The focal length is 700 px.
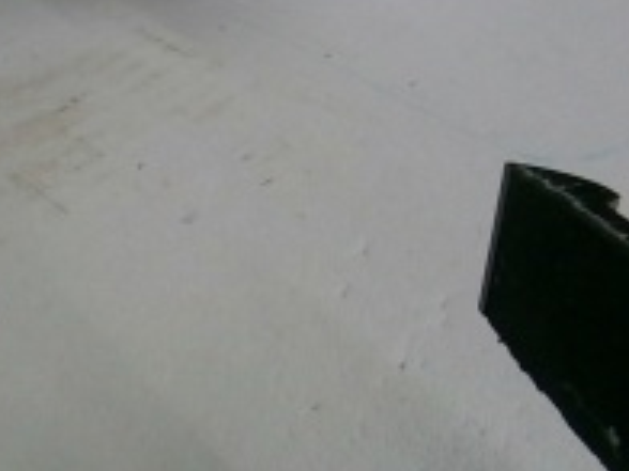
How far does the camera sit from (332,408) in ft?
0.586

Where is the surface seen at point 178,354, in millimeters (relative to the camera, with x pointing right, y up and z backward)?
(-36, -32, -183)

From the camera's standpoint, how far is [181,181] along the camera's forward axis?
233mm

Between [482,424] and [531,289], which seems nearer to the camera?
[531,289]

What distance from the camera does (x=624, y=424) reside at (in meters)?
0.087

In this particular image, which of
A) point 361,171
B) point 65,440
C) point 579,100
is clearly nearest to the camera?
point 65,440

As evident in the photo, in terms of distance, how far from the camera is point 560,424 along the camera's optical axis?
0.185 meters

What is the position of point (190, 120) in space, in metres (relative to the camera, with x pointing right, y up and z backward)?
(-0.046, 0.043, -0.258)

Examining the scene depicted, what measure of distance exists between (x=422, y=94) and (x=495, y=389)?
0.445 feet

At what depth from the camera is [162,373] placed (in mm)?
178

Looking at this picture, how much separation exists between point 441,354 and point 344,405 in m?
0.032

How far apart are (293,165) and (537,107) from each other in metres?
0.103

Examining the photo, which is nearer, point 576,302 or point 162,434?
point 576,302

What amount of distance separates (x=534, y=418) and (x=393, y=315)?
43mm

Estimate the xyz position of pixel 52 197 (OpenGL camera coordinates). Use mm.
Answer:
(-86, 13, -219)

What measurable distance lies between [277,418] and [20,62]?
0.191m

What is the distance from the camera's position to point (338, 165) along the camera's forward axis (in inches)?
9.82

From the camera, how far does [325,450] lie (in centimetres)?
17.0

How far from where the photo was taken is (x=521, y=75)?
0.999 feet

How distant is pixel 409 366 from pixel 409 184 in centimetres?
7.6

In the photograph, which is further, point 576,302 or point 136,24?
point 136,24

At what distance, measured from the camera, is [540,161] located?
10.35 inches

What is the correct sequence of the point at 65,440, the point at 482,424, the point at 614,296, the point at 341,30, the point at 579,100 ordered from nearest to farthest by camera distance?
the point at 614,296 → the point at 65,440 → the point at 482,424 → the point at 579,100 → the point at 341,30
